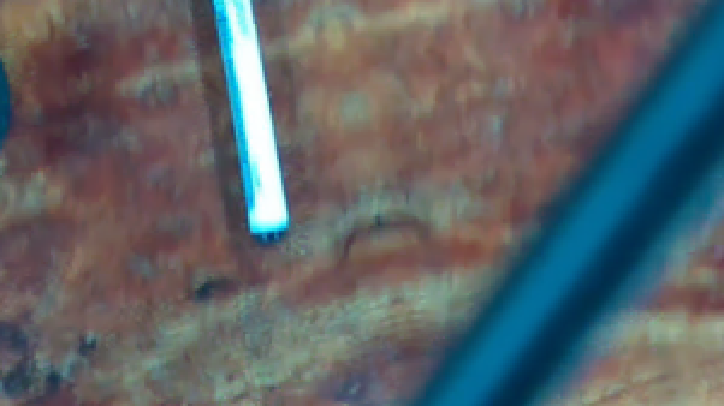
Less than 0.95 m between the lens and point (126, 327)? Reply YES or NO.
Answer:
YES.
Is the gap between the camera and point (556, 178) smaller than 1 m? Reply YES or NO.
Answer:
YES.
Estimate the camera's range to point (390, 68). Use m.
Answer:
About 0.461 m.
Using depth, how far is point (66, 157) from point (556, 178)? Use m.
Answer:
About 0.206 m.
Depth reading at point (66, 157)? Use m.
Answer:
About 0.450 m.
